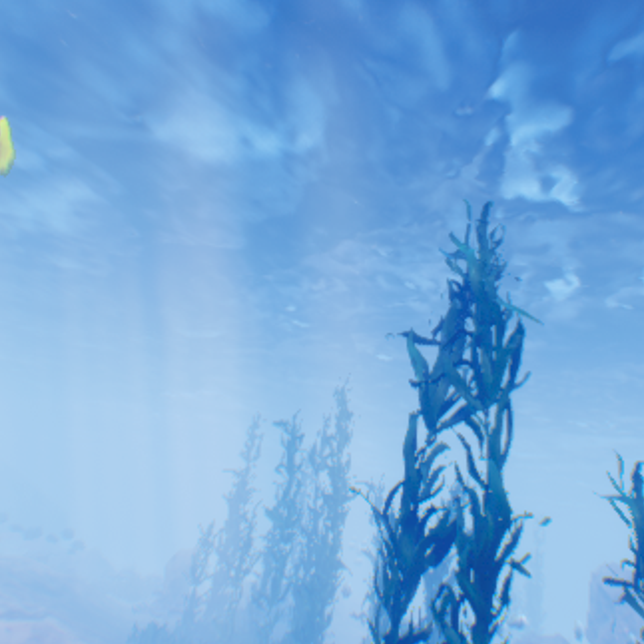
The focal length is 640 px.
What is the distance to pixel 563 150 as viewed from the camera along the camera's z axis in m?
14.2

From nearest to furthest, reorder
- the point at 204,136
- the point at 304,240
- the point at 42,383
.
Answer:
the point at 204,136 < the point at 304,240 < the point at 42,383

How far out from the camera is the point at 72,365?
4804cm

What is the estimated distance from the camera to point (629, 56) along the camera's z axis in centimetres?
1113

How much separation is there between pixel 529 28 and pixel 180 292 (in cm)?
2064

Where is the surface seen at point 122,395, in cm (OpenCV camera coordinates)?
(-1638, 577, 5649)

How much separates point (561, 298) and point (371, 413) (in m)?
25.9

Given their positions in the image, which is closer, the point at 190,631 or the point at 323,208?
the point at 323,208

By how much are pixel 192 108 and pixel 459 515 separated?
12.2 metres

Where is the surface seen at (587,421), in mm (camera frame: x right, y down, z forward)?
(16176, 5862, 37946)

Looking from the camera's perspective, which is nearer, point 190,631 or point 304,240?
point 304,240

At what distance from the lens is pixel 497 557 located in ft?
21.4

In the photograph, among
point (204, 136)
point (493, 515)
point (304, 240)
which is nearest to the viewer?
point (493, 515)

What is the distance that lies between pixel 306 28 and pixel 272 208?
788 centimetres

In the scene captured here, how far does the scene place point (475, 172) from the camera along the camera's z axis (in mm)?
15719

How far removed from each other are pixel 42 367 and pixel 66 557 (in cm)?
1585

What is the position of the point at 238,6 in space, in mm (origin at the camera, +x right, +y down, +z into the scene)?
(-1593, -6176, 12068)

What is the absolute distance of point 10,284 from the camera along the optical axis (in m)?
32.0

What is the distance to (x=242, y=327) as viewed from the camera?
3214 centimetres

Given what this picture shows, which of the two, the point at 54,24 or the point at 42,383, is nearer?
the point at 54,24

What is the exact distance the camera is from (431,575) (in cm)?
1514

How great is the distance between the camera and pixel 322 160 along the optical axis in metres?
16.6

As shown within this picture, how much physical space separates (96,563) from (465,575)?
3877 centimetres
